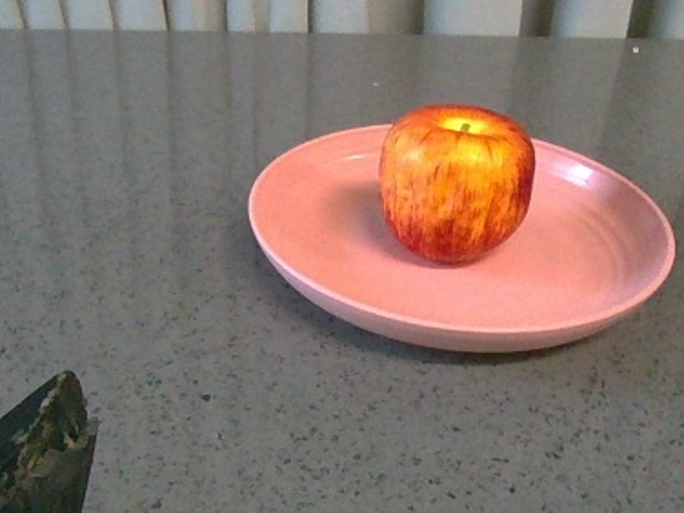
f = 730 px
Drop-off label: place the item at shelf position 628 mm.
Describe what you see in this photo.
A red and yellow apple sits on a pink plate on a grey speckled surface. A dark, worn-looking tip, likely part of the gripper, shows in the lower left corner. Pale vertical folds or panels are visible along the top edge.
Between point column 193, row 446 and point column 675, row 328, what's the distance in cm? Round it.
About 21 centimetres, straight-line.
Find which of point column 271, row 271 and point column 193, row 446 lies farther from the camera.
Point column 271, row 271 sits farther back.
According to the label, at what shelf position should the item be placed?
628 mm
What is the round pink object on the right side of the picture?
A pink plate
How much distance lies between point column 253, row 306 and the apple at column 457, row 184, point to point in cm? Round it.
10 centimetres
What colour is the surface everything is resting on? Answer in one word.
Grey
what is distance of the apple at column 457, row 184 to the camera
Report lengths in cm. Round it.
About 30 centimetres.
